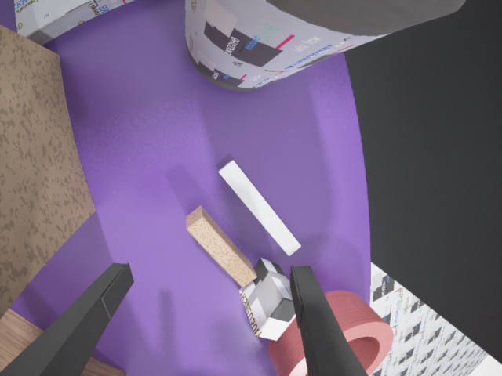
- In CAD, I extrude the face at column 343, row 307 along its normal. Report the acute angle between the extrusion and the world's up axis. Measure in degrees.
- 90 degrees
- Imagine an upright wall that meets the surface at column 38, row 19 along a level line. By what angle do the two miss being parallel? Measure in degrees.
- 90 degrees
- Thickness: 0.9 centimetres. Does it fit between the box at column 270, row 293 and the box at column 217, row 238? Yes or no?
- no
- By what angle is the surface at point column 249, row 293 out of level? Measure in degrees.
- 90 degrees
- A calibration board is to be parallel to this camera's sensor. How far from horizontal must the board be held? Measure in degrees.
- 19 degrees
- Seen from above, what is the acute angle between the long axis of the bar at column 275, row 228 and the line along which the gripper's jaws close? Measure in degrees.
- 54 degrees
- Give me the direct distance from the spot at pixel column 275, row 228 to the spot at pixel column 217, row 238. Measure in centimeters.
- 4.7 centimetres
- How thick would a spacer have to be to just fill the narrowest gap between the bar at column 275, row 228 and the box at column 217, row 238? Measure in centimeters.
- 2.2 centimetres
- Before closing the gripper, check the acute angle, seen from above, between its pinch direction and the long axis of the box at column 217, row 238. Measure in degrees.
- 56 degrees
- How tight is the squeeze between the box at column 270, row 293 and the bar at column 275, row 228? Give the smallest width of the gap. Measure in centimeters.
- 1.0 centimetres
